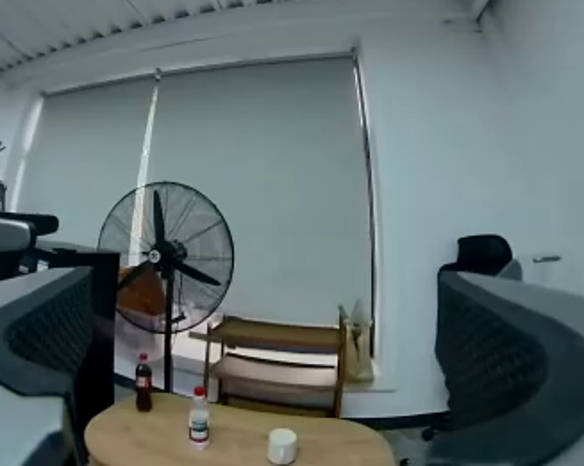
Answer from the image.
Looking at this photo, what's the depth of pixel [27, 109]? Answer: 2.00 m
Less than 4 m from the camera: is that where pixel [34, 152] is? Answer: yes
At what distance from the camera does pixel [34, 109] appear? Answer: 2.10 m
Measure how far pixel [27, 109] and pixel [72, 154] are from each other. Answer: 1.04 m
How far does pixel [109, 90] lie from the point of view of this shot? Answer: 2.03 m
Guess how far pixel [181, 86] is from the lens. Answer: 1.95 m
